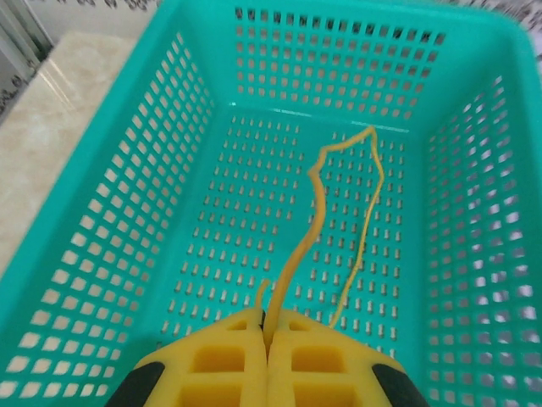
(1) The surface at (x=336, y=154) vs the surface at (x=367, y=331): is the first one nearer the camera?
Solution: no
(2) Is the surface at (x=374, y=114) nearer the camera than the surface at (x=457, y=59), or is it the reverse?
Solution: the surface at (x=457, y=59)
(3) Quick one: depth of the surface at (x=391, y=274)?
Solution: 25.4 centimeters
(4) Please verify whether the lens is less than 43 centimeters from the surface at (x=526, y=30).
Solution: yes
(5) Along the viewing direction, how far away is the surface at (x=447, y=143)?
Solution: 26.3 centimeters
(6) What is the Euclidean distance between the surface at (x=447, y=143) and the surface at (x=374, y=114)?
Solution: 7.1 centimeters
